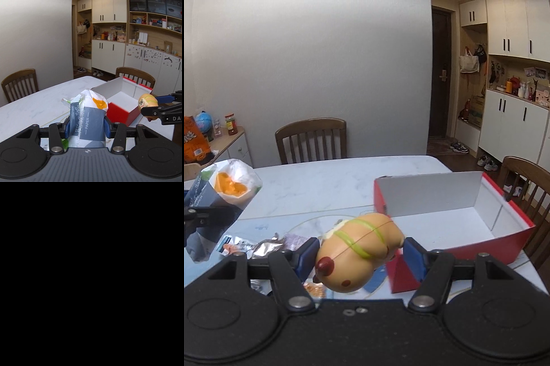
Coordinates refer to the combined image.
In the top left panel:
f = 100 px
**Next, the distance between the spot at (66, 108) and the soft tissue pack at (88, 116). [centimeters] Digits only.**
42

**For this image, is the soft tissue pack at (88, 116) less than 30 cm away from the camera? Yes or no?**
Yes

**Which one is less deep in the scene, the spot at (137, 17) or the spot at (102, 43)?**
spot at (137, 17)

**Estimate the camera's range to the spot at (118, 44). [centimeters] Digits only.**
212

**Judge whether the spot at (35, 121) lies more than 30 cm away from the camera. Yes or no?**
Yes

